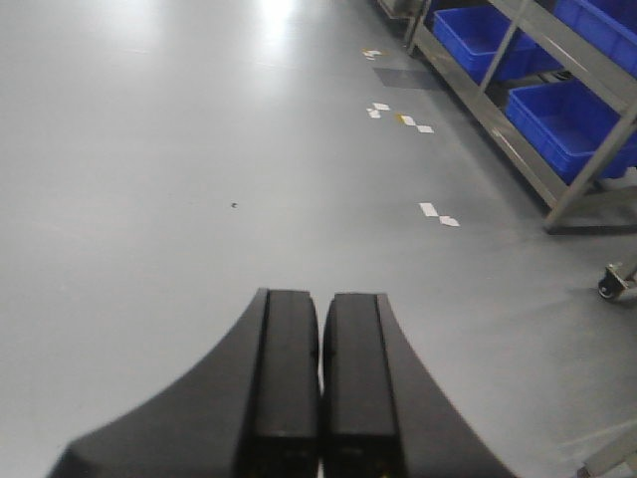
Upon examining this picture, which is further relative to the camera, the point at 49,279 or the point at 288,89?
the point at 288,89

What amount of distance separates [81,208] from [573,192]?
155.2 centimetres

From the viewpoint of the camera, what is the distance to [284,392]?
9.1 centimetres

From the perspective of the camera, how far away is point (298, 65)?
2186 mm

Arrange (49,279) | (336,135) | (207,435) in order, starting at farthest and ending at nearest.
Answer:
(336,135) → (49,279) → (207,435)

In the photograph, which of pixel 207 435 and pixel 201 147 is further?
pixel 201 147

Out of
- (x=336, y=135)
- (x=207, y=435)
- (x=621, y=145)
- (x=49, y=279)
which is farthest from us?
(x=336, y=135)

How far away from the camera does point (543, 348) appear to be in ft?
4.698

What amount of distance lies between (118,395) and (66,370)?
0.125m

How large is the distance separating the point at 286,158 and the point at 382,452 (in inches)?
65.21

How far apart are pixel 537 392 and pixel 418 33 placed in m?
1.774

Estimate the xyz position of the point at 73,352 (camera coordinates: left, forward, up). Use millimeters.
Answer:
(508, 1080, -290)

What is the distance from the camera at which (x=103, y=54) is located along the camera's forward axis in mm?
1876

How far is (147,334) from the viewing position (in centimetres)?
115.2

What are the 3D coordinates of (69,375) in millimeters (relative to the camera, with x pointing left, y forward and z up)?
(499, 1043, -330)

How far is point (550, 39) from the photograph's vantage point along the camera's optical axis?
169.6cm

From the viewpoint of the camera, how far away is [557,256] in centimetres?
172.5

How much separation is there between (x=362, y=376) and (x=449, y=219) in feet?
5.538

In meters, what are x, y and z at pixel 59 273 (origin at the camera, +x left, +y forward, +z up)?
(0.600, 1.204, -0.133)

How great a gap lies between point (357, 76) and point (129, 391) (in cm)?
168.7

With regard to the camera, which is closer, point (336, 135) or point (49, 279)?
point (49, 279)

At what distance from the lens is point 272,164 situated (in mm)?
1675

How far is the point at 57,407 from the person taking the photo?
3.261 ft
